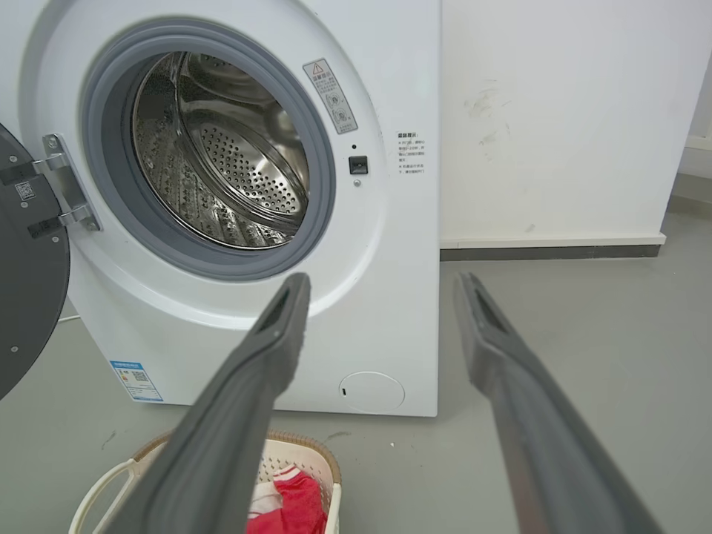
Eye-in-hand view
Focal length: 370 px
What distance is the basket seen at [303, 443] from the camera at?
19.8 inches
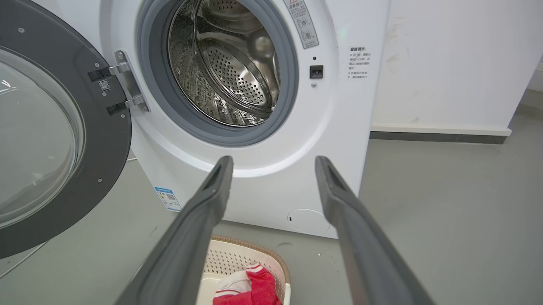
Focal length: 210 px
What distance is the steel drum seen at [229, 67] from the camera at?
29.6 inches
